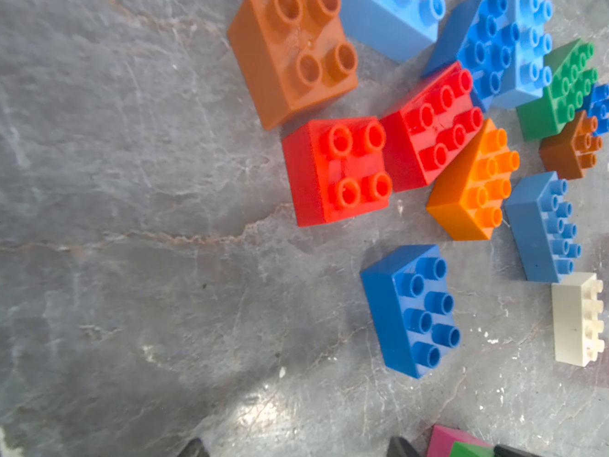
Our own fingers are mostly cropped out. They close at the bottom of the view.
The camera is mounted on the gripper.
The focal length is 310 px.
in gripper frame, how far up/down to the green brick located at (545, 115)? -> Up: 3.3 inches.
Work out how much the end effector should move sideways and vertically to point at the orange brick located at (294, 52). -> Left: 0.0 inches and up: 4.0 inches.
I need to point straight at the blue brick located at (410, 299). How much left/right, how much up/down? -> Right: 1.9 inches and up: 0.8 inches.
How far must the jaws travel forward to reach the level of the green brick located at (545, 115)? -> 6.1 inches.
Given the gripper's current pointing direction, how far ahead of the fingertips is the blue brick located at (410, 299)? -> 2.0 inches.
